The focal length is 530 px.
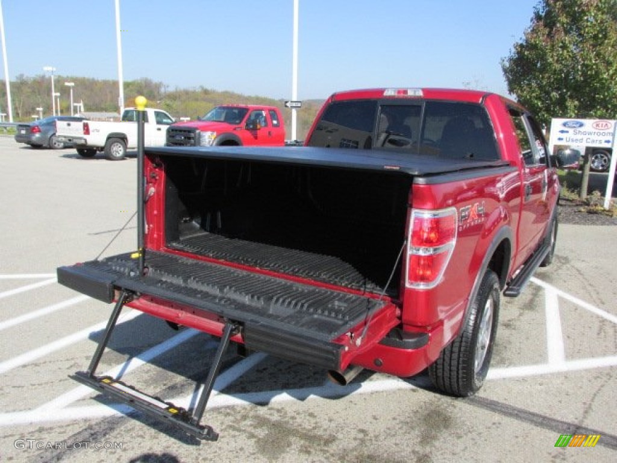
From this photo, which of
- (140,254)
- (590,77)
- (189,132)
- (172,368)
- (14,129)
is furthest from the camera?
(14,129)

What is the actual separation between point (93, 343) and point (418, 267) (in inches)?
114

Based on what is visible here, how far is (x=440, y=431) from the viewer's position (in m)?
3.16

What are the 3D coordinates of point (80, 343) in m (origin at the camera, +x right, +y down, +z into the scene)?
(-1.83, 0.90, 4.24)

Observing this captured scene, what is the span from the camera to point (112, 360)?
156 inches

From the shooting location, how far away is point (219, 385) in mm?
3664

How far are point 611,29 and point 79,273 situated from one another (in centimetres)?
1271

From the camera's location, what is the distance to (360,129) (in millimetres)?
5031

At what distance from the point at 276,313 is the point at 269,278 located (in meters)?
0.57

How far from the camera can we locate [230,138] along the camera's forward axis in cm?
1563

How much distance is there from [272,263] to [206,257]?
48 cm

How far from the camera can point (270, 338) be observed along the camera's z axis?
246 centimetres

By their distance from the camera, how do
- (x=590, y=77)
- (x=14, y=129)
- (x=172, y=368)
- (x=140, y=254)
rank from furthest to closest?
(x=14, y=129), (x=590, y=77), (x=172, y=368), (x=140, y=254)

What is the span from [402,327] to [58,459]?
1956 millimetres

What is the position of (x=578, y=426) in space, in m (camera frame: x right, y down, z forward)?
(1.67, 1.20, 3.26)

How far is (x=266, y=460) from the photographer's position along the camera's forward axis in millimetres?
2844

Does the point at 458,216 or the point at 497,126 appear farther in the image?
the point at 497,126

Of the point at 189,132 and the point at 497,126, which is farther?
the point at 189,132

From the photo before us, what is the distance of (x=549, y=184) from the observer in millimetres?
5418

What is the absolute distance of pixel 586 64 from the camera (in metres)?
11.7

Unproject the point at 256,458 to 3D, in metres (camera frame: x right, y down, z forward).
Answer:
(-0.28, 1.23, 2.86)

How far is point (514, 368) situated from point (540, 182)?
179 cm

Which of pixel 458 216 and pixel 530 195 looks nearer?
pixel 458 216
